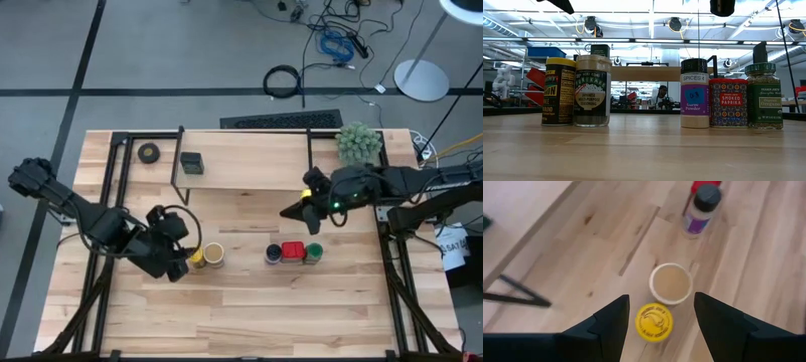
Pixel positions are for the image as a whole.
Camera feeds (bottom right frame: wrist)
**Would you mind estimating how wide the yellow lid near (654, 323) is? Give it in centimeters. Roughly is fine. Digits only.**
5

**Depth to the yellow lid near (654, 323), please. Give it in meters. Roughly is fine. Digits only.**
0.20

